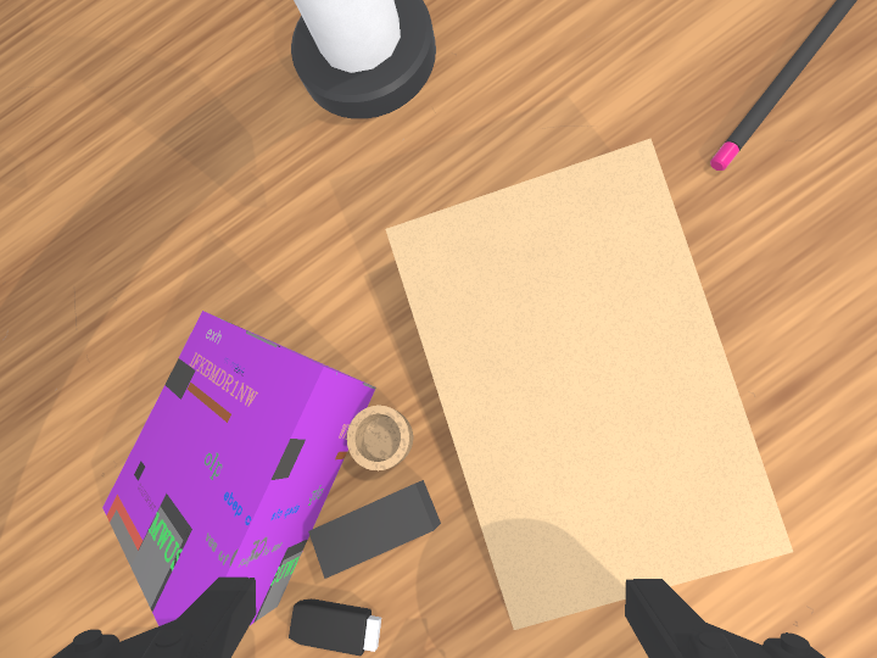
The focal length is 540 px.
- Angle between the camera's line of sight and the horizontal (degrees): 76
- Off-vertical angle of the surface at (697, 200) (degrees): 90
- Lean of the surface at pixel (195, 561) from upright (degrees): 55
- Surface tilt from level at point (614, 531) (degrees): 11
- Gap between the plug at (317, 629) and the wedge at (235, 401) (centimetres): 1.0
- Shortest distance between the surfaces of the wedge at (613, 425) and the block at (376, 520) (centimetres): 2.1
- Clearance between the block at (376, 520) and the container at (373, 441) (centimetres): 1.2
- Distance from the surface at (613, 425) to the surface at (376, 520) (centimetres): 12.6
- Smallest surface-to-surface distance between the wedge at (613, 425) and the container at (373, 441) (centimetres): 2.1
